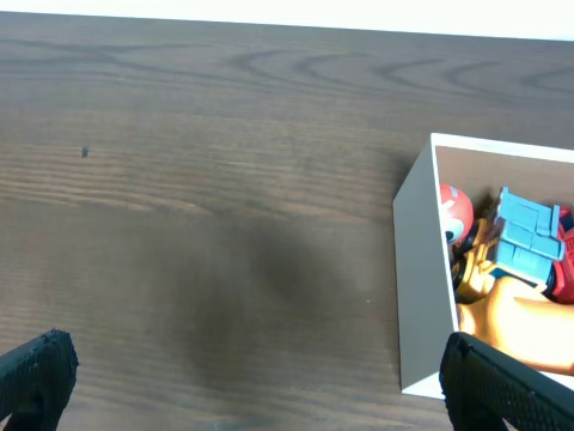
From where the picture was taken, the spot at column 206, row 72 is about 0.509 m away.
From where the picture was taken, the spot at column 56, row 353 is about 0.088 m away.
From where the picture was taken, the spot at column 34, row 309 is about 0.316 m away.
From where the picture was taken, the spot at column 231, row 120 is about 0.462 m away.
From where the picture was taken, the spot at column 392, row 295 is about 0.358 m away.
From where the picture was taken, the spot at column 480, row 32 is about 0.601 m away.
